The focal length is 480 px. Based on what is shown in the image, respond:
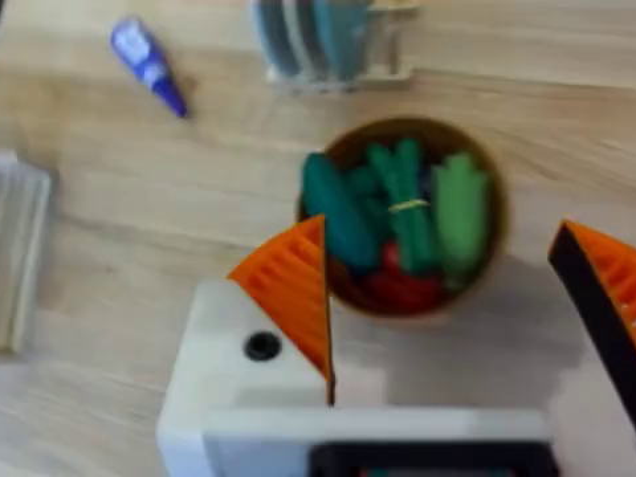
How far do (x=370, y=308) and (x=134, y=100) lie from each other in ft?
1.203

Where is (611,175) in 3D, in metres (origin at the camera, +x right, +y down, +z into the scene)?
(0.249, -0.053, 0.409)

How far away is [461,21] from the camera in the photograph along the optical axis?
488 mm

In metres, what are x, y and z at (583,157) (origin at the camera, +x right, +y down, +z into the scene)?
(0.230, -0.071, 0.418)

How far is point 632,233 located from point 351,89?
281mm

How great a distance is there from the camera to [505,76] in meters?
0.456

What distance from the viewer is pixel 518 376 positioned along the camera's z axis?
37.6 cm

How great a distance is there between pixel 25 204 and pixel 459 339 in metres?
0.451

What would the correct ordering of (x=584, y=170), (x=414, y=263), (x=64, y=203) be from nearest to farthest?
(x=414, y=263)
(x=584, y=170)
(x=64, y=203)

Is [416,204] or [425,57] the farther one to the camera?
[425,57]

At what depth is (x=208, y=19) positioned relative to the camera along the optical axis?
0.553 meters

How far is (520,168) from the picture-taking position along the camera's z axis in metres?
0.426

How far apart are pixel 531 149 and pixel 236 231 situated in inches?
11.04

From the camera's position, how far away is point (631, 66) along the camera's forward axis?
435 mm

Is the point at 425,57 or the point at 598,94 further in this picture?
the point at 425,57

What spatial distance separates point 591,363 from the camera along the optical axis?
1.211 feet

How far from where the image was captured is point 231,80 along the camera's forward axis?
0.516 metres

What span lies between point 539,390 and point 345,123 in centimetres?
29.2

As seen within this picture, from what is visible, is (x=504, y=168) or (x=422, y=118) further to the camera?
(x=504, y=168)

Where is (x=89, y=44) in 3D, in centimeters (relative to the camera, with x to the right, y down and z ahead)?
(-26.8, -22.8, 57.1)

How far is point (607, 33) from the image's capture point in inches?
17.78

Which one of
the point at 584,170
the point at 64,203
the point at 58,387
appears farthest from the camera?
the point at 64,203

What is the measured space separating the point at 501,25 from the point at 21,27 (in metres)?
0.567
